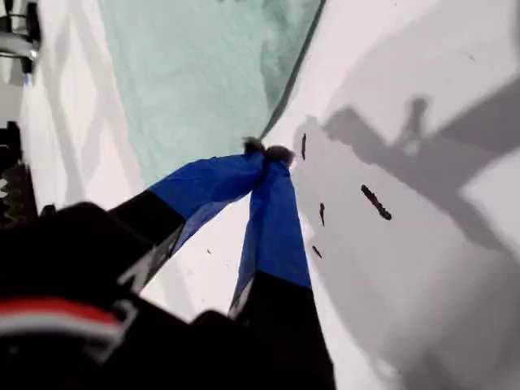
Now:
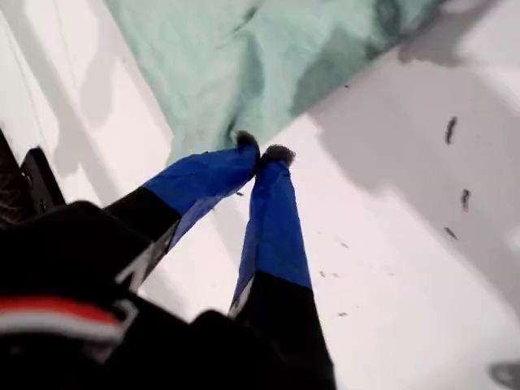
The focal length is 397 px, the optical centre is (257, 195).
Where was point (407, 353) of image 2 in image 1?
out of view
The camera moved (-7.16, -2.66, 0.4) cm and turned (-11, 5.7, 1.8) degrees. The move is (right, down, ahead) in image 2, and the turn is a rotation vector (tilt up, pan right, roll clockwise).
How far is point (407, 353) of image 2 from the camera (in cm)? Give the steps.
Match in image 1: out of view, so can't triangulate
Depth ≈ 23.6 cm
